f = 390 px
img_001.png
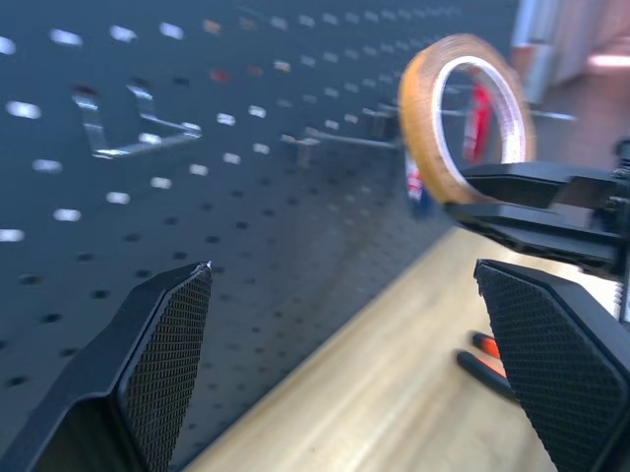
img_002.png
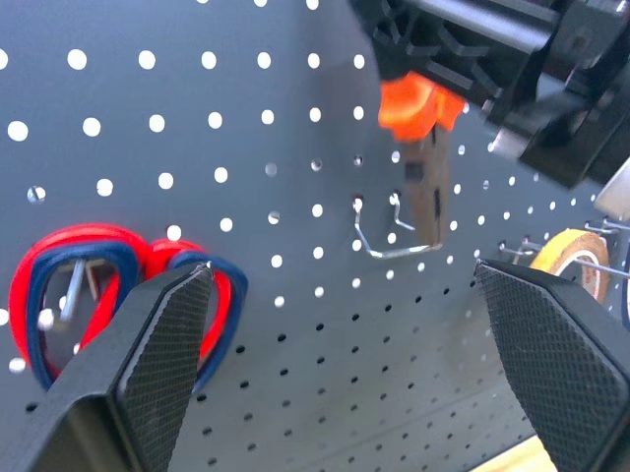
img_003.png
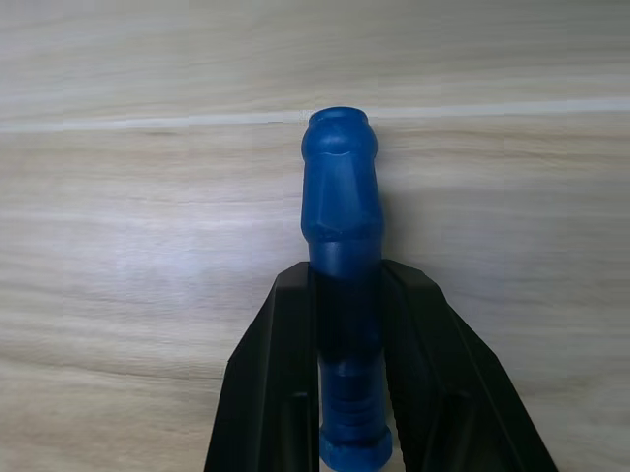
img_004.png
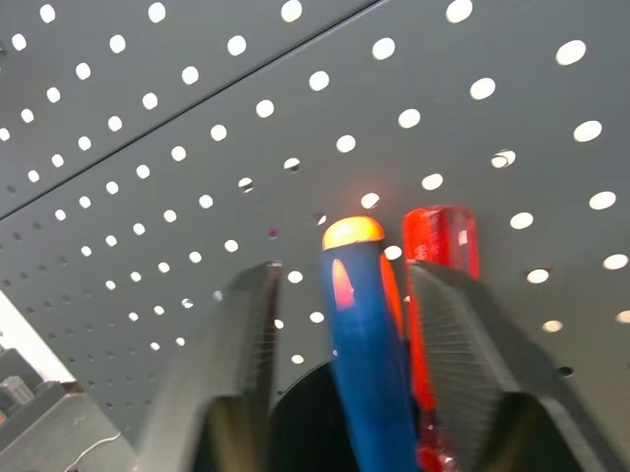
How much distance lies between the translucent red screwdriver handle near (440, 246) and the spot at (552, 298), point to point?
Approximately 5.3 centimetres.
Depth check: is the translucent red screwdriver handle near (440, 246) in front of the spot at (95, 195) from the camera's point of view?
Yep
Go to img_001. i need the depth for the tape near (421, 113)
About 19.4 centimetres from the camera.
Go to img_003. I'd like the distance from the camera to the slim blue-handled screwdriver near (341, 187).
Its depth is about 9.0 centimetres.
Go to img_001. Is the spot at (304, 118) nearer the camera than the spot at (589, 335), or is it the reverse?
Going with the spot at (589, 335).
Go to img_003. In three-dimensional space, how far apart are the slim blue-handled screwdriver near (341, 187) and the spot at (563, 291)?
I get 6.6 centimetres.
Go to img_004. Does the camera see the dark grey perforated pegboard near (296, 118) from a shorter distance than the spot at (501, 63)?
Nope
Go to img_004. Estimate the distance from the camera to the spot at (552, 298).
About 14.4 centimetres from the camera.
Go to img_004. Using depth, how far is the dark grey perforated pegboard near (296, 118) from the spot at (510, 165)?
8.0 centimetres or so.
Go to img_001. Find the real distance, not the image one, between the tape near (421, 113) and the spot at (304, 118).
~8.9 centimetres
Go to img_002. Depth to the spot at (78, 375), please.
6.1 centimetres from the camera.
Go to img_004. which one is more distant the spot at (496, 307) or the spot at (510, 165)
Looks like the spot at (510, 165).
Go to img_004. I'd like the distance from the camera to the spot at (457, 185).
The spot at (457, 185) sits about 14.1 centimetres away.
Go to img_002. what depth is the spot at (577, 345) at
Depth: 6.6 centimetres.
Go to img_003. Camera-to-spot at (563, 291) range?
Somewhere near 10.1 centimetres.
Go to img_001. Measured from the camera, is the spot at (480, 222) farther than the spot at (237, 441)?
Nope
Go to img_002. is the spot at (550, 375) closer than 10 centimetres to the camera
Yep
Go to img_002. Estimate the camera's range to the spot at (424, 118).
About 13.5 centimetres from the camera.
